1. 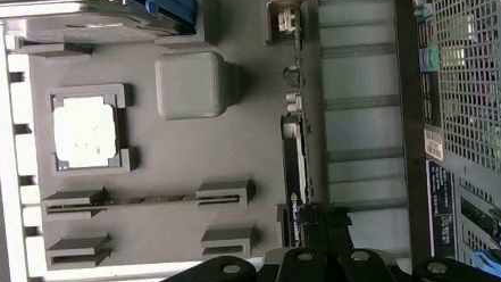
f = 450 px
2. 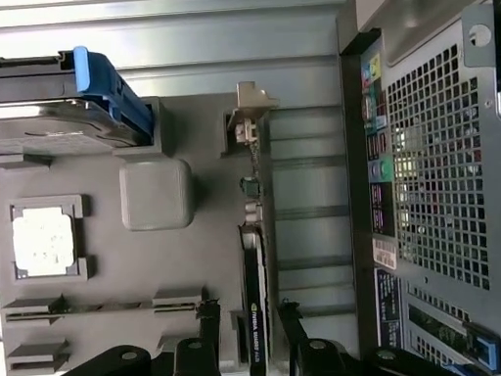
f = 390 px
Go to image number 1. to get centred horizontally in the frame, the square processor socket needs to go right.
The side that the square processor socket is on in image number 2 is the left.
